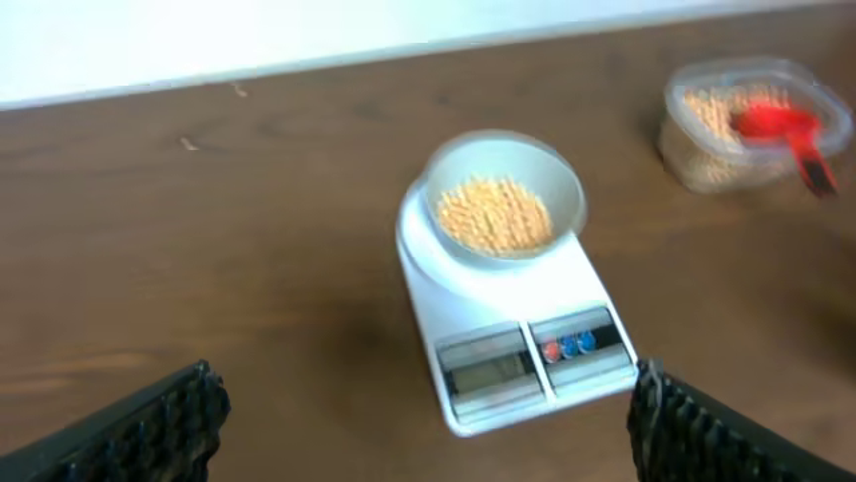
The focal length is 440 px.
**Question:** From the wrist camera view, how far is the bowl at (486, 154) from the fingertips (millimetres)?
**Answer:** 292

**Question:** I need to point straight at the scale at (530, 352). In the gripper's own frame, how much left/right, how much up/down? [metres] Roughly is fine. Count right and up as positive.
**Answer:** +0.07, -0.15

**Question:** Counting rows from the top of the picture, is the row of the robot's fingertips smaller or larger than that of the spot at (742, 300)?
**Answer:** larger

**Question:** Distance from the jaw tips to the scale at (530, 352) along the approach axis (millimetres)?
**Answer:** 185

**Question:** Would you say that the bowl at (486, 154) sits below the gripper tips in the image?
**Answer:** no

